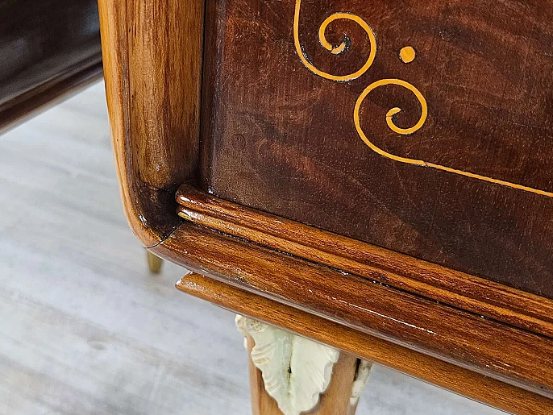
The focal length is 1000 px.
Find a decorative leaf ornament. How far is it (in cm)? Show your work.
Pixel: (289, 365)
Edge pixels: (239, 314), (318, 402)
Apparent size = √((318 - 239)² + (402 - 314)²) = 118 px
Real size ≈ 5.6 cm
Distance = focal length × real size / apparent size = 1000 × 5.6 / 118 = 47.5 cm
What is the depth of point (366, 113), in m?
0.383
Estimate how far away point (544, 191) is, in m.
0.367
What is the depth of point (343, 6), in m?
0.372
